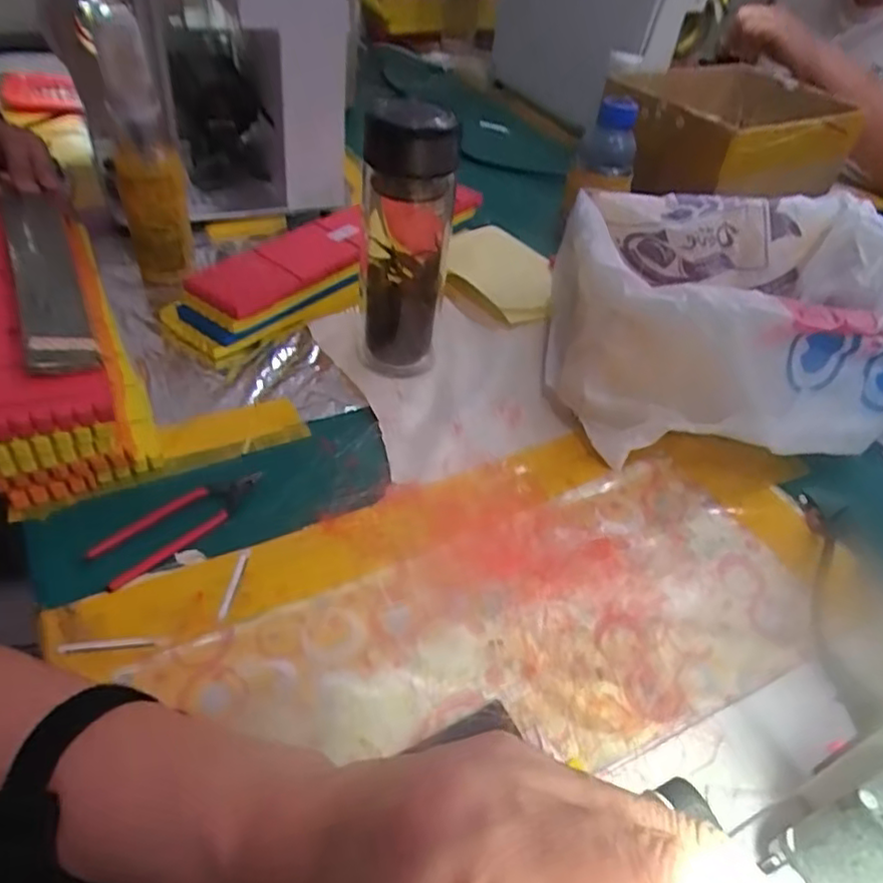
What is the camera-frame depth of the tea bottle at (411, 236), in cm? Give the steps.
Edge pixels: (413, 99), (406, 375)
Physical size parallel to the image plane ≈ 21.8 cm
Apparent size = √((413 − 406)² + (375 − 99)²) = 276 px
Focal length ≈ 660 px
Depth = focal length × physical size / apparent size = 660 × 21.8 / 276 = 52.1 cm
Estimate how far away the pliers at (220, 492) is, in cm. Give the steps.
Edge pixels: (84, 560), (260, 473)
Physical size parallel to the image plane ≈ 12.8 cm
Apparent size = √((260 − 84)² + (560 − 473)²) = 196 px
Depth = focal length × physical size / apparent size = 660 × 12.8 / 196 = 43.1 cm
